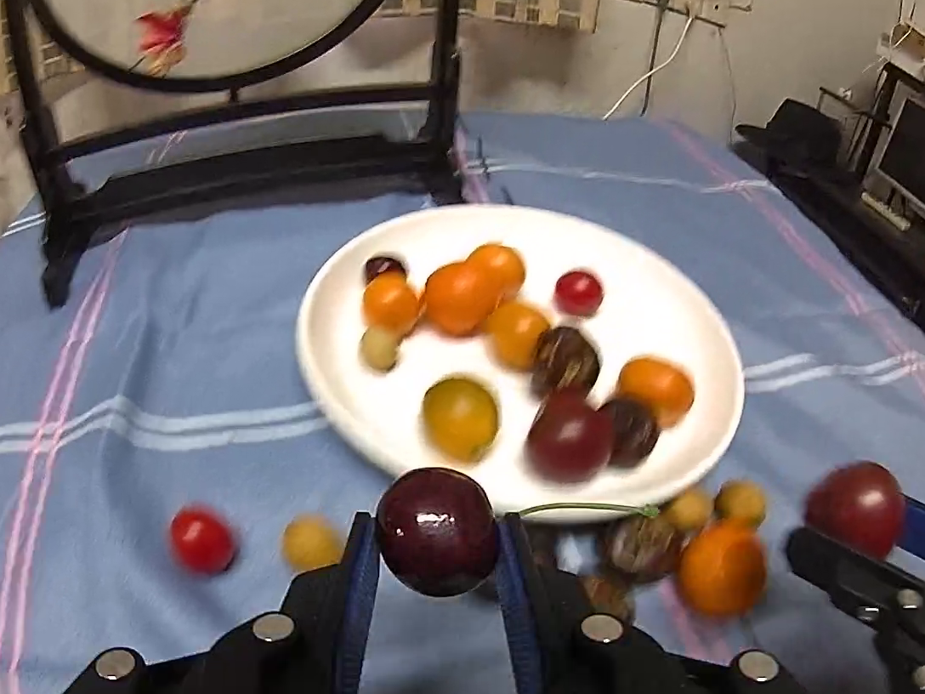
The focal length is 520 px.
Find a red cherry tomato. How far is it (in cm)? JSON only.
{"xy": [201, 538], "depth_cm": 19.7}
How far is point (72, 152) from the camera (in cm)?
31.1
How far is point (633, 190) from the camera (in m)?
0.488
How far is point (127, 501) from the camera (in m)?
0.217
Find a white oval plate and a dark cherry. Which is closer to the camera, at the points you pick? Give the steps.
White oval plate: pixel (696, 303), depth ≈ 30.9 cm
Dark cherry: pixel (439, 530), depth ≈ 10.8 cm
Depths: 10.8 < 30.9
Closer to the camera: dark cherry
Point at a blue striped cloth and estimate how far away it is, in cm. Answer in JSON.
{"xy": [101, 609], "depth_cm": 18.5}
